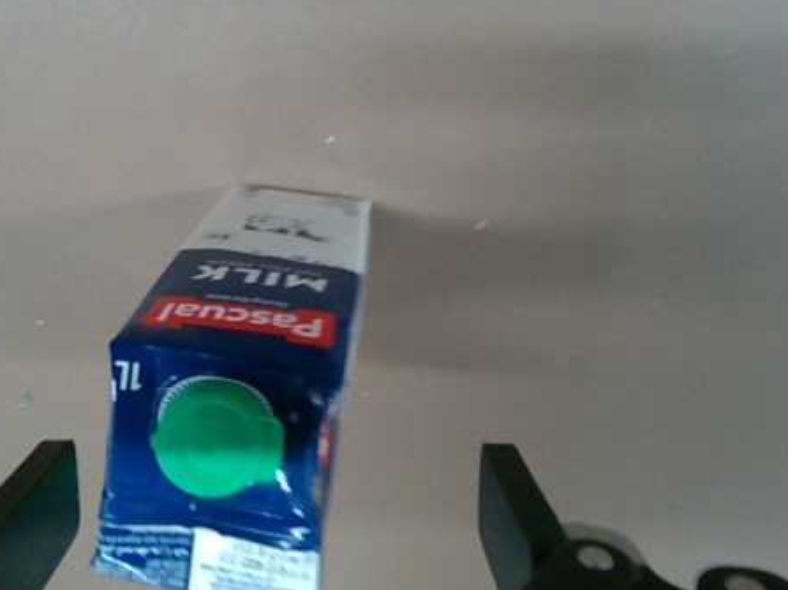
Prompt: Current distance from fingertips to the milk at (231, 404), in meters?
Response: 0.028

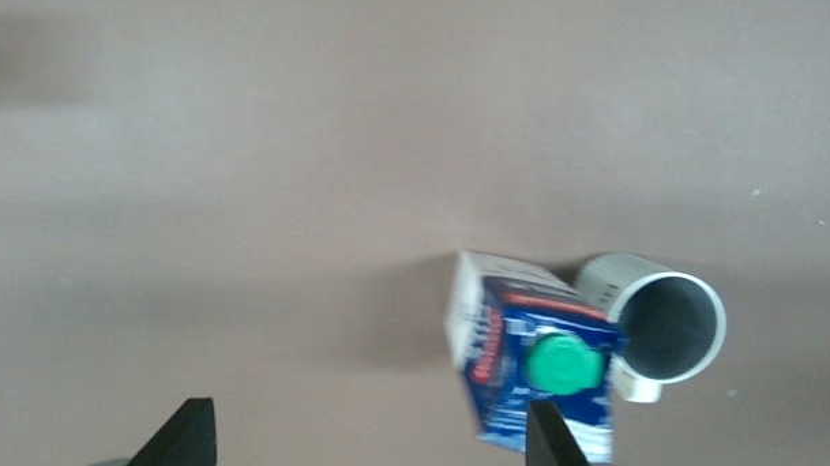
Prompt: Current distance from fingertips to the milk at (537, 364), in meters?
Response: 0.128

